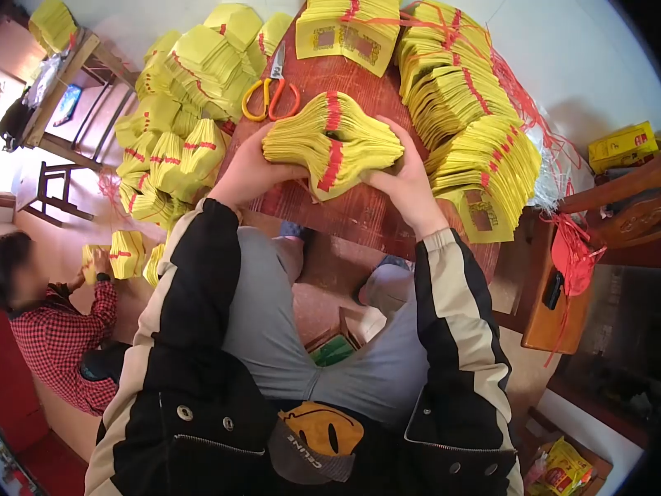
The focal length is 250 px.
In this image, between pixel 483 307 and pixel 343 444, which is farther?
pixel 483 307

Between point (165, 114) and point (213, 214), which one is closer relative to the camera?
point (213, 214)

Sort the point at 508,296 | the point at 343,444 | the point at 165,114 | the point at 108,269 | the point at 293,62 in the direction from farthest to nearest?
the point at 508,296
the point at 108,269
the point at 165,114
the point at 293,62
the point at 343,444

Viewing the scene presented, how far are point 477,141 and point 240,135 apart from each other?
424 mm

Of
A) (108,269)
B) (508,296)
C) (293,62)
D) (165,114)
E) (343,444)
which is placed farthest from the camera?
(508,296)

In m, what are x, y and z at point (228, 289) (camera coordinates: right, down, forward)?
(-0.141, 0.058, 0.330)

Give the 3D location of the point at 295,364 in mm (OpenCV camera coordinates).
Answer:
(-59, 209, 416)

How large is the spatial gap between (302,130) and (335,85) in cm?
22.5

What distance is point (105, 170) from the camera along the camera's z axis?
2.707 ft

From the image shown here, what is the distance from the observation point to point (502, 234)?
365 mm

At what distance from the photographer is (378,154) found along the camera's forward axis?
1.063ft

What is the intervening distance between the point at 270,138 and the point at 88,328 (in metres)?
0.836

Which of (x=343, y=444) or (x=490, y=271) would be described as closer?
(x=343, y=444)

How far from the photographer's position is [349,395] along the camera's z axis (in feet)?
1.319

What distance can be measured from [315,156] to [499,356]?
15.15 inches

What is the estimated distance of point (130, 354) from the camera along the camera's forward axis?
21.9cm

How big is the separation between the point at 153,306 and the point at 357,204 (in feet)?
1.228

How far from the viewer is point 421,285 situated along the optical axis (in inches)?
13.04

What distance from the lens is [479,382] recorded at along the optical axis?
9.30 inches

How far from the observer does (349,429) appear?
26.6cm

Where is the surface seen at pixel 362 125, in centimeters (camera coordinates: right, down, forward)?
(4.7, -16.9, 32.2)

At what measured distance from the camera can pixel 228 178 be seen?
0.331 meters

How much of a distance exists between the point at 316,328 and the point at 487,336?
71.2cm
